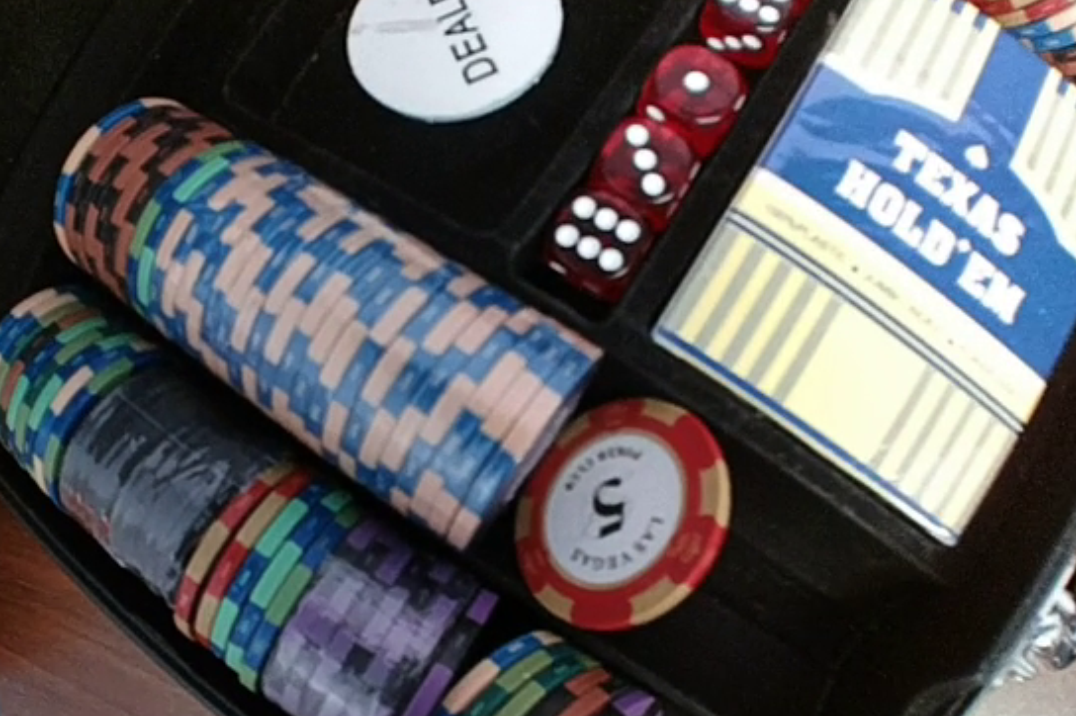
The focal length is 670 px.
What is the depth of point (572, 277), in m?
0.115
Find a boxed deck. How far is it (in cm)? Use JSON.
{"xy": [900, 240], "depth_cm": 9.4}
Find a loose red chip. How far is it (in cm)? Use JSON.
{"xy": [624, 513], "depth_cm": 10.6}
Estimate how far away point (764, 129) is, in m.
0.100
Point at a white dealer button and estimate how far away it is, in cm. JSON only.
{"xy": [455, 32], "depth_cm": 12.3}
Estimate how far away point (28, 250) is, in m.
0.109
